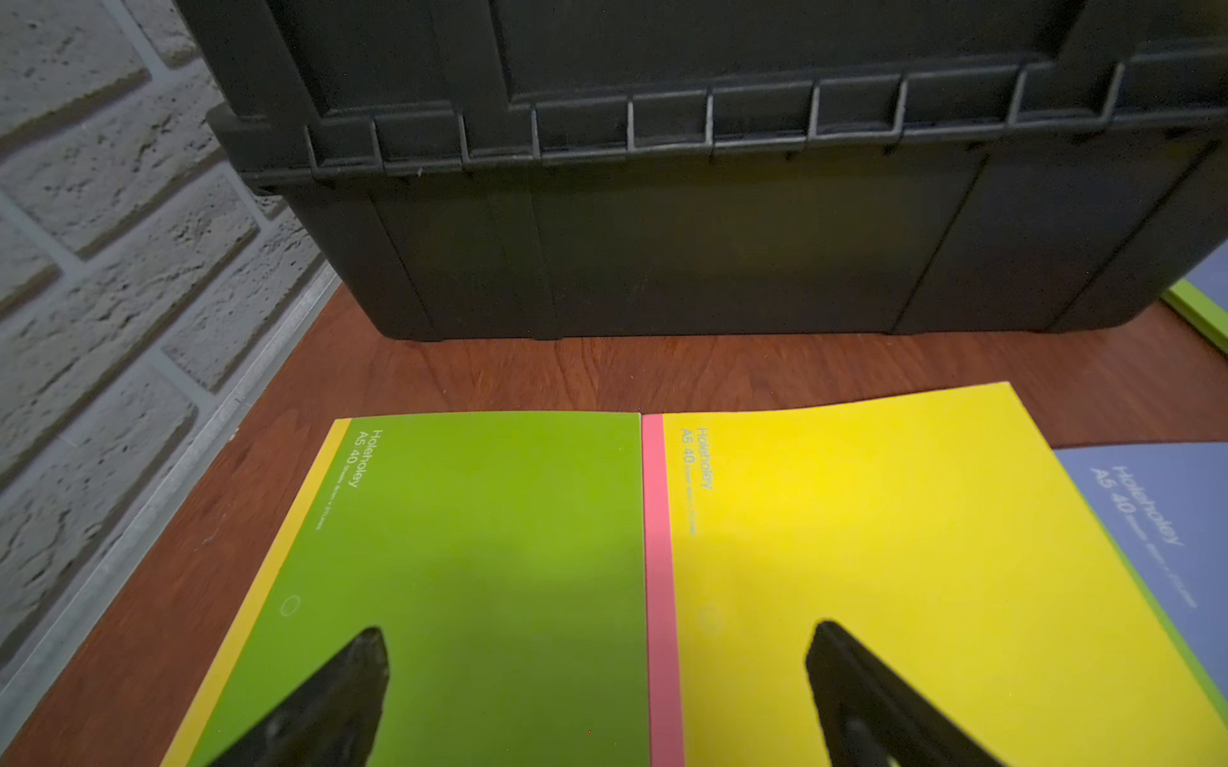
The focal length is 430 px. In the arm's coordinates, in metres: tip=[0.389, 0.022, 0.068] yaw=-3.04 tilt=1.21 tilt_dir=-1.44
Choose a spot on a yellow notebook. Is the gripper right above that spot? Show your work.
Yellow notebook: pixel (902, 518)
Going straight down, the gripper lands at: (623, 683)
Error right in the picture ≈ 0.104 m
Error up in the picture ≈ 0.045 m
Picture right, in the arm's axes = (cos(yaw), sin(yaw)) = (cos(-3.04), sin(-3.04)) = (-0.995, -0.101)
Picture up, in the arm's axes = (-sin(yaw), cos(yaw)) = (0.101, -0.995)
Move = error right × picture right + error up × picture up = 0.104 × (-0.995, -0.101) + 0.045 × (0.101, -0.995) = (-0.099, -0.055) m
Target = tip + move = (0.389, 0.022) + (-0.099, -0.055) = (0.290, -0.033) m
Length of the move = √((-0.099)² + (-0.055)²) = 0.113 m
Lined up (within 0.02 m)? 0.113 ≥ 0.02, so no
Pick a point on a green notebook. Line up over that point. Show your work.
Green notebook: pixel (458, 541)
Going straight down, the gripper lands at: (623, 683)
Error right in the picture ≈ -0.064 m
Error up in the picture ≈ 0.046 m
Picture right, in the arm's axes = (cos(yaw), sin(yaw)) = (cos(-3.04), sin(-3.04)) = (-0.995, -0.101)
Picture up, in the arm's axes = (-sin(yaw), cos(yaw)) = (0.101, -0.995)
Move = error right × picture right + error up × picture up = -0.064 × (-0.995, -0.101) + 0.046 × (0.101, -0.995) = (0.068, -0.039) m
Target = tip + move = (0.389, 0.022) + (0.068, -0.039) = (0.457, -0.017) m
Length of the move = √(0.068² + (-0.039)²) = 0.078 m
Lined up already (within 0.02 m)? 0.078 ≥ 0.02, so no
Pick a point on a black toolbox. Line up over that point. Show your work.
Black toolbox: pixel (573, 166)
Going straight down, the gripper lands at: (623, 683)
Error right in the picture ≈ -0.007 m
Error up in the picture ≈ 0.134 m
Picture right, in the arm's axes = (cos(yaw), sin(yaw)) = (cos(-3.04), sin(-3.04)) = (-0.995, -0.101)
Picture up, in the arm's axes = (-sin(yaw), cos(yaw)) = (0.101, -0.995)
Move = error right × picture right + error up × picture up = -0.007 × (-0.995, -0.101) + 0.134 × (0.101, -0.995) = (0.020, -0.133) m
Target = tip + move = (0.389, 0.022) + (0.020, -0.133) = (0.409, -0.111) m
Length of the move = √(0.020² + (-0.133)²) = 0.134 m
Lined up already (within 0.02 m)? 0.134 ≥ 0.02, so no
